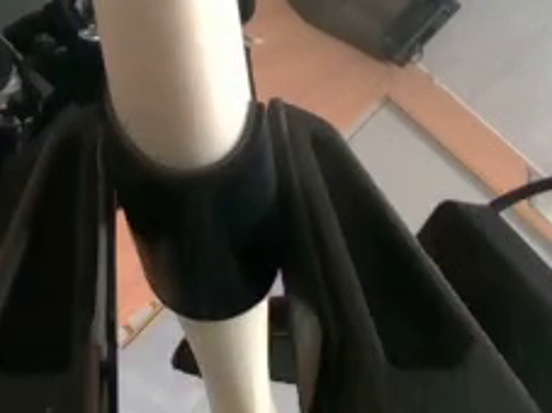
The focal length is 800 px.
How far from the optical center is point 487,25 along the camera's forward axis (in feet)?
5.870

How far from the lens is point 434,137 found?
1.645 metres

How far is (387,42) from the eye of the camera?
176.7cm

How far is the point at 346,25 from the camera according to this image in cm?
171.0

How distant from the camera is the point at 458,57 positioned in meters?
1.828

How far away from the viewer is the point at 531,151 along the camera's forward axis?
1.818 m

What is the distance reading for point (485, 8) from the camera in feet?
5.848

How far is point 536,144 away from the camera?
1813mm
